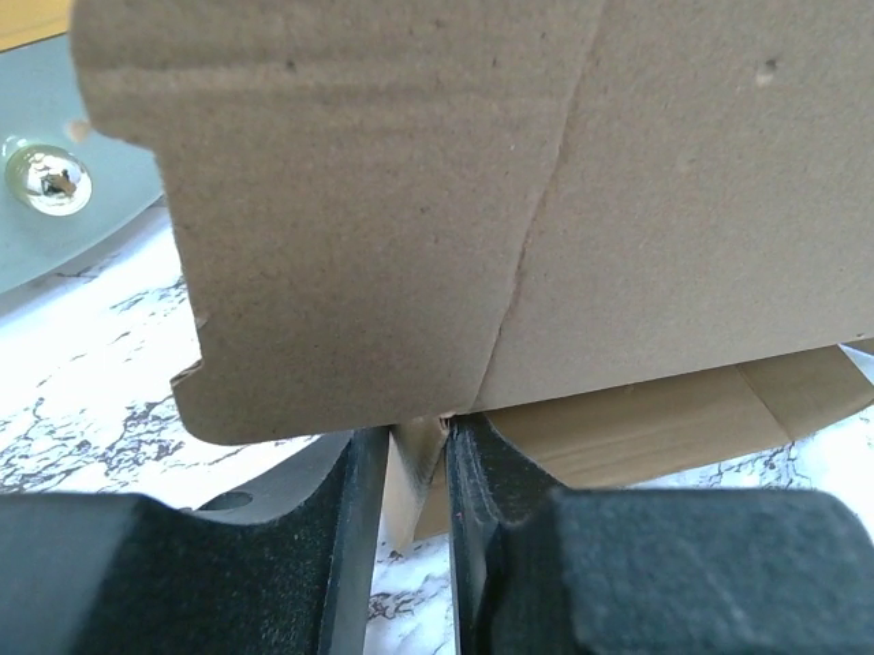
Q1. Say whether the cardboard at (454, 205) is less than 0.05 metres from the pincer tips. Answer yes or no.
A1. No

